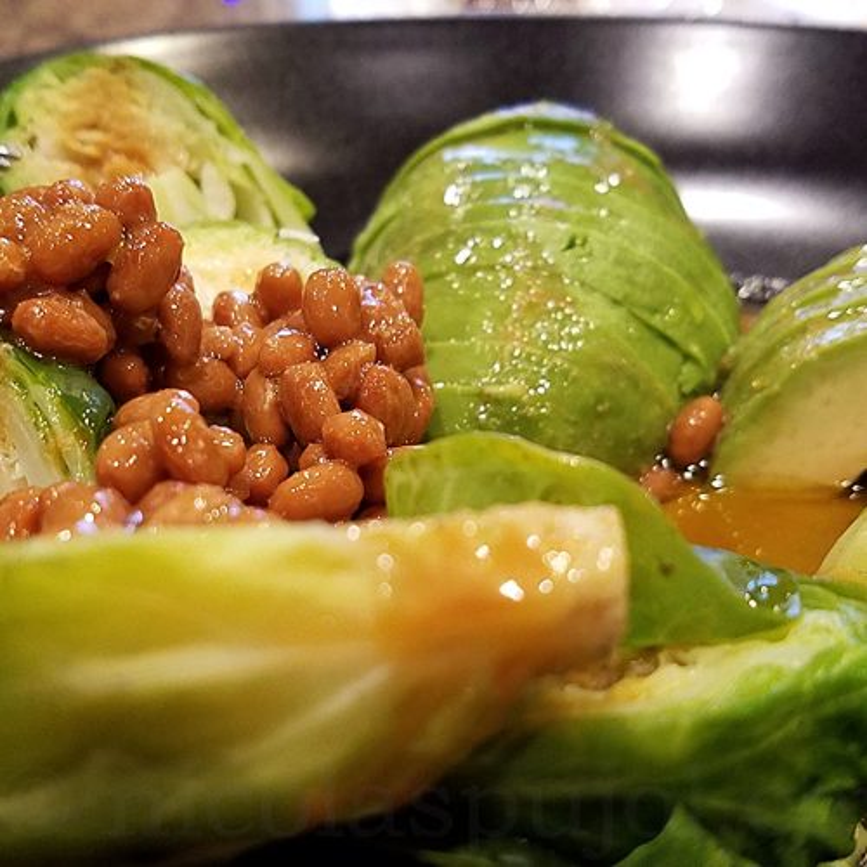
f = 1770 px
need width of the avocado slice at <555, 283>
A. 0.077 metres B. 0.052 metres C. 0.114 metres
B.
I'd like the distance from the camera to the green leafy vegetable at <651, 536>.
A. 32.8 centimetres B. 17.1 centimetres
B.
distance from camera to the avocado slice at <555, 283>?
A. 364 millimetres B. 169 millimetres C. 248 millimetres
C.
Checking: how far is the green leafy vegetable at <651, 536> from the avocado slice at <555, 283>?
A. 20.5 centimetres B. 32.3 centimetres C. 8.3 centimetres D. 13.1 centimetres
C.
